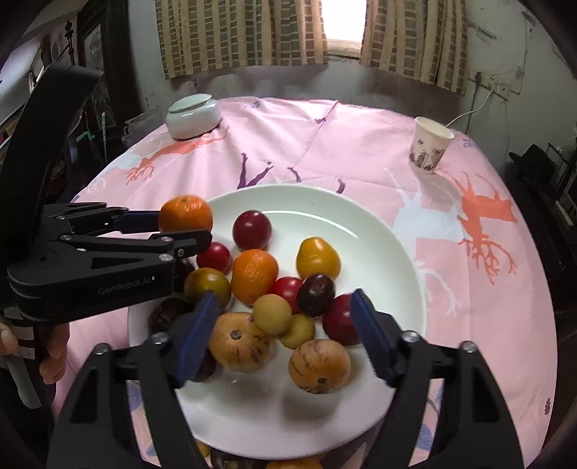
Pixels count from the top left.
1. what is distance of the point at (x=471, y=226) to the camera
around 0.226 m
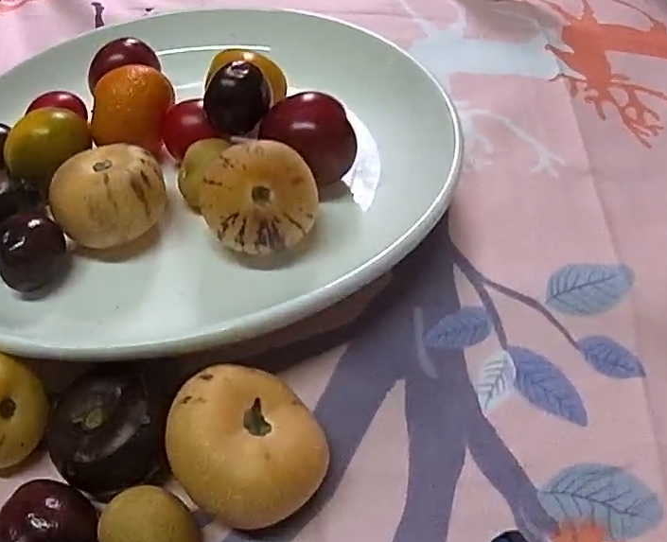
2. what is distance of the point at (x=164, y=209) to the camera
around 0.222 m
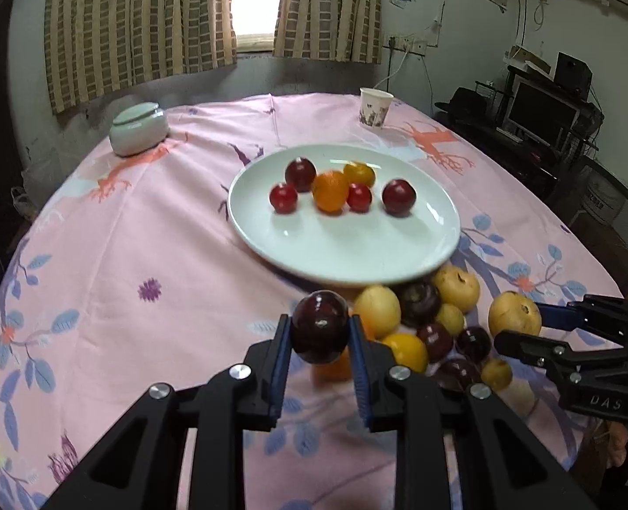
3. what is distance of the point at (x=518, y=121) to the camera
around 1.072 m
